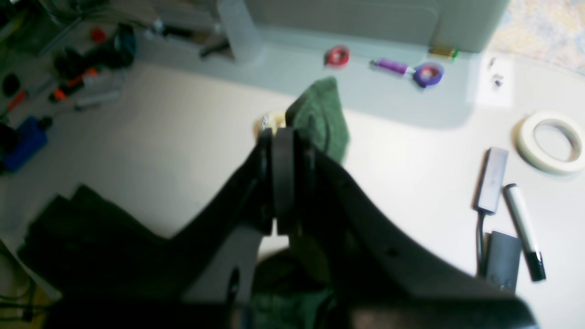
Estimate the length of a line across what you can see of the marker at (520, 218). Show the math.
Physical span ≈ 14.1 cm
Endpoints: (509, 184), (541, 280)
Span in the image = √((541 − 509)² + (280 − 184)²) = 101 px
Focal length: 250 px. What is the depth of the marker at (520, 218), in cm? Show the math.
Distance from the camera = focal length × physical span / span in the image = 250 × 14.1 / 101 = 34.9 cm
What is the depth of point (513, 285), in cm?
34.0
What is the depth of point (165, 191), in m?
0.509
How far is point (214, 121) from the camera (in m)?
0.568
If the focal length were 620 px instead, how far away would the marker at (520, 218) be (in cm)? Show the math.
Distance from the camera = focal length × physical span / span in the image = 620 × 14.1 / 101 = 86.6 cm
